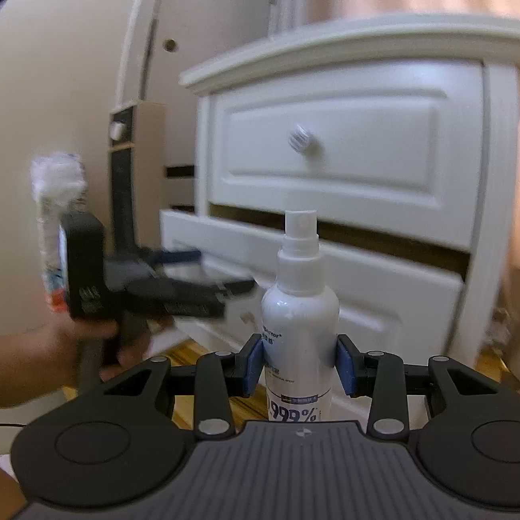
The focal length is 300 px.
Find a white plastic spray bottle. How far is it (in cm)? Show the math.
Position in the image: (300, 303)
Edge pixels: (261, 316), (338, 316)
Apparent size = 338 − 261 = 77 px
True size ≈ 2.9 cm
Distance = focal length × true size ÷ apparent size = 300 × 2.9 ÷ 77 = 11.3 cm
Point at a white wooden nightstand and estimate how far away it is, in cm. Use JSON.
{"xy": [496, 168], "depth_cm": 21.3}
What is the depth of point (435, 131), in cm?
24.0
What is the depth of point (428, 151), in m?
0.25
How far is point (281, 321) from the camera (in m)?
0.11
